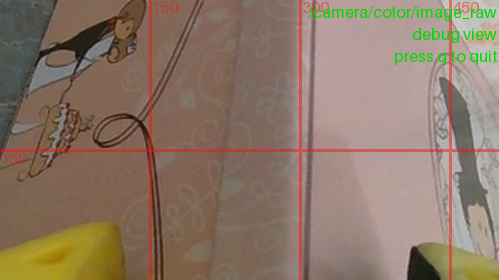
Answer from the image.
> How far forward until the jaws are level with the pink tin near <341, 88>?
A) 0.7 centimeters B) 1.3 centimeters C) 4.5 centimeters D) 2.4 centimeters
D) 2.4 centimeters
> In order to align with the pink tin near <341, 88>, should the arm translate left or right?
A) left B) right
B) right
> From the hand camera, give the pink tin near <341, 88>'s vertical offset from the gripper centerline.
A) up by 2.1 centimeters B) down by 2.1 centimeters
A) up by 2.1 centimeters
